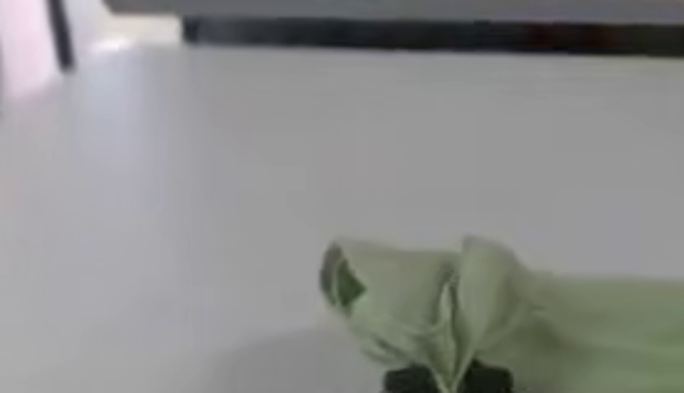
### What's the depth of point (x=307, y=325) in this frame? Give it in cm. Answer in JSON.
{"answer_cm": 30.4}

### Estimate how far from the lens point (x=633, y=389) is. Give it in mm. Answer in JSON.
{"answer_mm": 259}

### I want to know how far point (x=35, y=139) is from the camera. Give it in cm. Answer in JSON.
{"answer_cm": 47.2}

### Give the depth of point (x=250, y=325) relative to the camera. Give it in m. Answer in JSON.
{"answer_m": 0.306}

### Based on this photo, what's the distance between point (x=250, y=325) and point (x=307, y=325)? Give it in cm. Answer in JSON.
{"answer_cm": 2.1}

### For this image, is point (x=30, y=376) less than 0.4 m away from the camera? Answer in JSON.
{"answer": true}

